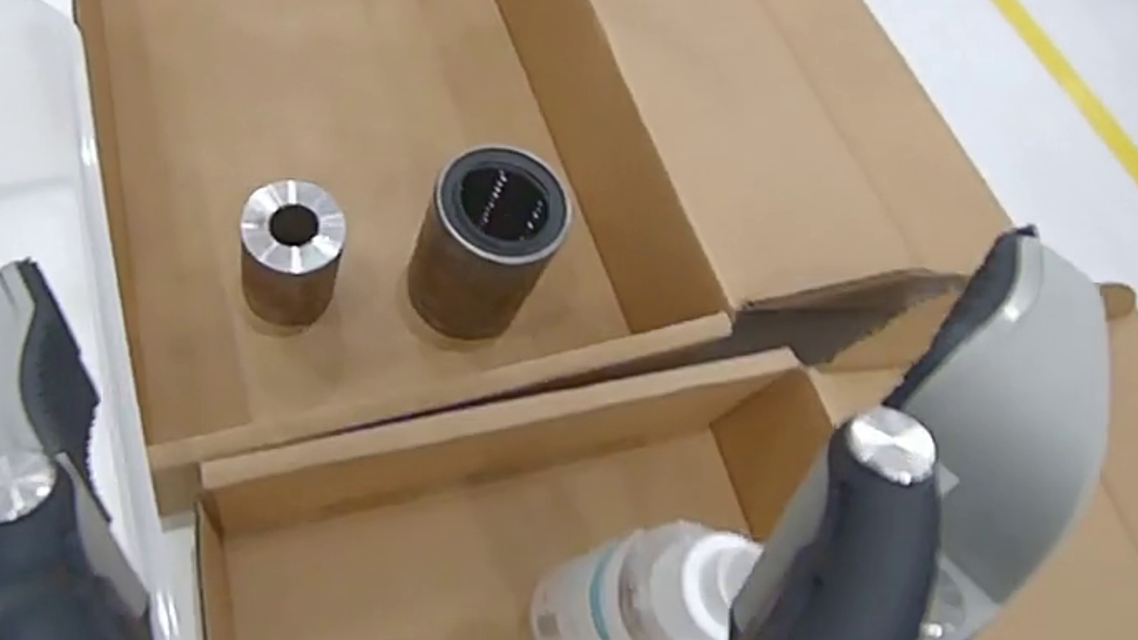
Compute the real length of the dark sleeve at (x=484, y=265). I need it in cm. 8.3 cm
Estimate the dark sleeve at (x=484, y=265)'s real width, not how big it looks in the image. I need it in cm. 4.9 cm
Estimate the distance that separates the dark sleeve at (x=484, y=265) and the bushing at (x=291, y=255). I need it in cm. 6.9 cm
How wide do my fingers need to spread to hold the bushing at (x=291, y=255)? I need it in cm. 3.6 cm
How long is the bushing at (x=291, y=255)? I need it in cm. 5.9 cm
